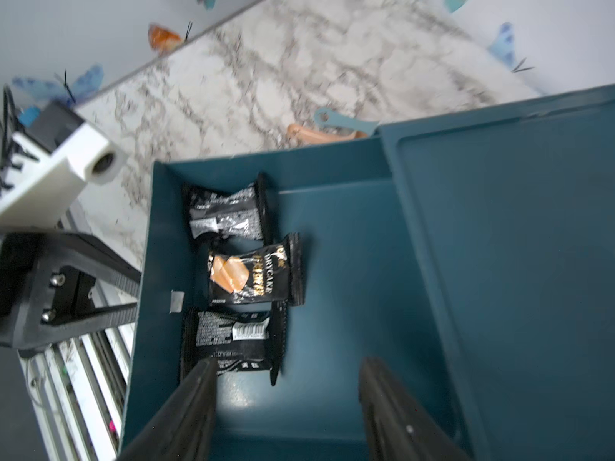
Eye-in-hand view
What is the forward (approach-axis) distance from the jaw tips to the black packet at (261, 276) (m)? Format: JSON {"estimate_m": 0.098}
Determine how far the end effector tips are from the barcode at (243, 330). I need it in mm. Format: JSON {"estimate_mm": 98}
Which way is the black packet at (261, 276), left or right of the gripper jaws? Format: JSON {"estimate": "left"}
